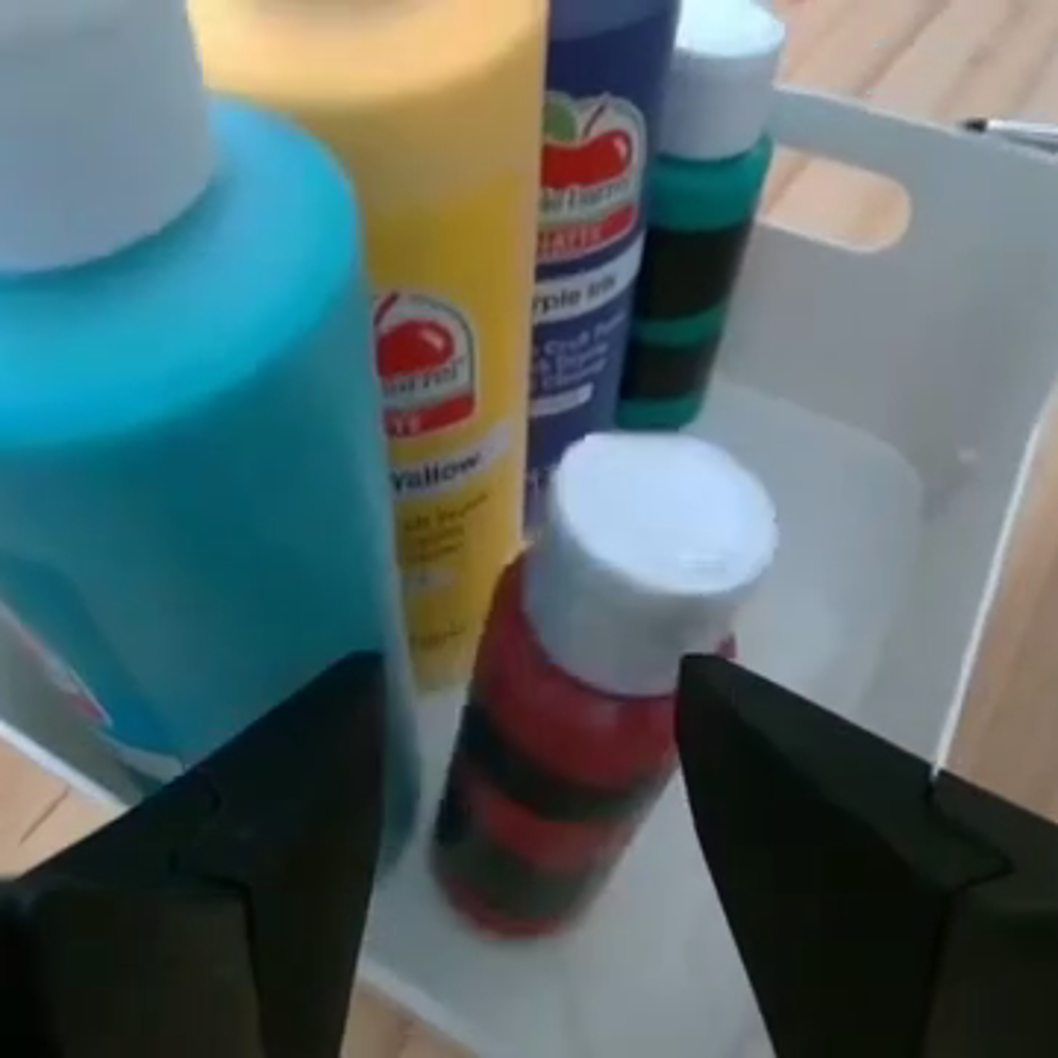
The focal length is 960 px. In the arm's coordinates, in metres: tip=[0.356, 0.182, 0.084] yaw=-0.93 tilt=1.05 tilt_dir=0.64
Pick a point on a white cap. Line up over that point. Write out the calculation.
White cap: pixel (659, 536)
Spot straight below the gripper: (534, 759)
Error right in the picture: about 0.013 m
Error up in the picture: about 0.012 m
Picture right, in the arm's axes = (cos(yaw), sin(yaw)) = (cos(-0.93), sin(-0.93)) = (0.598, -0.802)
Picture up, in the arm's axes = (-sin(yaw), cos(yaw)) = (0.802, 0.598)
Move = error right * picture right + error up * picture up = 0.013 * (0.598, -0.802) + 0.012 * (0.802, 0.598) = (0.017, -0.003) m
Goal = tip + move = (0.356, 0.182) + (0.017, -0.003) = (0.373, 0.179) m
Length of the move = sqrt(0.017^2 + (-0.003)^2) = 0.017 m
Lined up before moving (within 0.02 m)? 0.017 < 0.02, so yes
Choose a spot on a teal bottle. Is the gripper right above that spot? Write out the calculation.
Teal bottle: pixel (136, 442)
Spot straight below the gripper: (534, 759)
Error right in the picture: about -0.032 m
Error up in the picture: about -0.005 m (measured in the arm's xy plane; from this camera angle, the point appears above the landing spot)
Picture right, in the arm's axes = (cos(yaw), sin(yaw)) = (cos(-0.93), sin(-0.93)) = (0.598, -0.802)
Picture up, in the arm's axes = (-sin(yaw), cos(yaw)) = (0.802, 0.598)
Move = error right * picture right + error up * picture up = -0.032 * (0.598, -0.802) + (-0.005) * (0.802, 0.598) = (-0.023, 0.023) m
Goal = tip + move = (0.356, 0.182) + (-0.023, 0.023) = (0.333, 0.205) m
Length of the move = sqrt((-0.023)^2 + 0.023^2) = 0.033 m
Lined up (within 0.02 m)? 0.033 >= 0.02, so no
